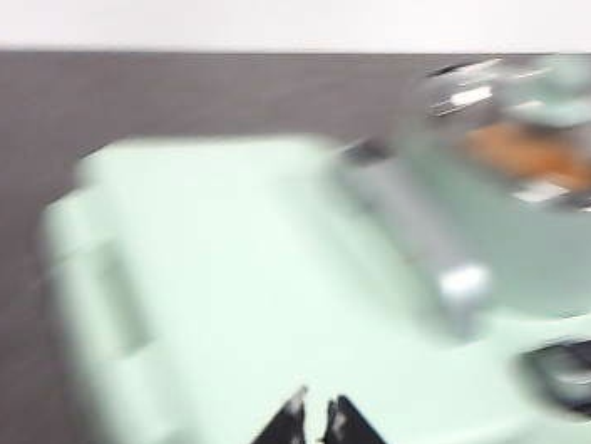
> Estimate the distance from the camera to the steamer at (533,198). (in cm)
The image puts the steamer at (533,198) at a depth of 39.8 cm.
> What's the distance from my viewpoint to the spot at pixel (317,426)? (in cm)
The spot at pixel (317,426) lies at roughly 31.0 cm from the camera.
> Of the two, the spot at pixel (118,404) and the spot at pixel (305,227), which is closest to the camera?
Comparing the spot at pixel (118,404) and the spot at pixel (305,227), the smaller distance from the camera belongs to the spot at pixel (118,404).
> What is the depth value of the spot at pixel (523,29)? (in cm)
The spot at pixel (523,29) sits 97.4 cm from the camera.
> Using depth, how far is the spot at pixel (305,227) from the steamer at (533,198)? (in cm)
The vector from the spot at pixel (305,227) to the steamer at (533,198) has a length of 12.3 cm.
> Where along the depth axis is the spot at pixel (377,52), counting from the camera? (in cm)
The scene depth at the spot at pixel (377,52) is 88.8 cm.
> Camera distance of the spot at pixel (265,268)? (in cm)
The spot at pixel (265,268) has a depth from the camera of 38.6 cm.
